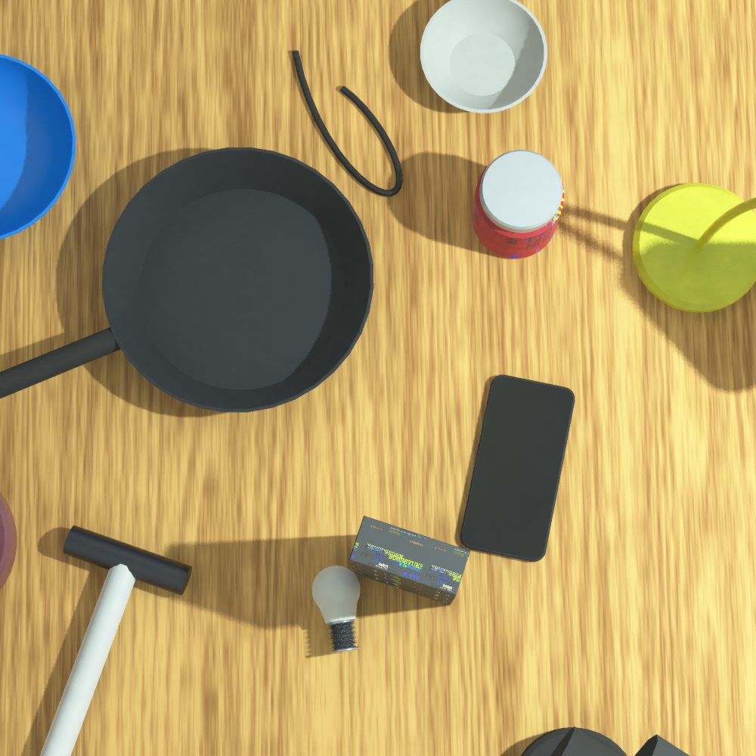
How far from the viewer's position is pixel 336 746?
1.519 meters

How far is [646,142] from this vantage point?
160.8cm

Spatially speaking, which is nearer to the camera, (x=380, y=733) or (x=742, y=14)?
(x=380, y=733)

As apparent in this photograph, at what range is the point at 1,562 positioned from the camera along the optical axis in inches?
59.67

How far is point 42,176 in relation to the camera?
5.254ft

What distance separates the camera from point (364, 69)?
1624 mm

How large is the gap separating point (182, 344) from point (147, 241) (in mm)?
100

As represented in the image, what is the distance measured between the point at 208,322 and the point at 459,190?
0.847 feet

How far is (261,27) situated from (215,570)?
1.653 feet

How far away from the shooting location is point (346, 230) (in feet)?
5.150

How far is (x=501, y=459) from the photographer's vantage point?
1.551 m

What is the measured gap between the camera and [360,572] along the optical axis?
149.3 cm

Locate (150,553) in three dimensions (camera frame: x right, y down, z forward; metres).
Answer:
(-0.198, 0.153, 1.530)

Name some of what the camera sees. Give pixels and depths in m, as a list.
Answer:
- bowl (483,54): 1.620 m
- phone (518,468): 1.550 m

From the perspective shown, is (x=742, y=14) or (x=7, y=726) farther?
(x=742, y=14)

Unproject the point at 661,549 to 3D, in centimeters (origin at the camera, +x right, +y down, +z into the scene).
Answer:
(24.9, 15.1, 154.4)

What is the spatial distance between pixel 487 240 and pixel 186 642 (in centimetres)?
44.3
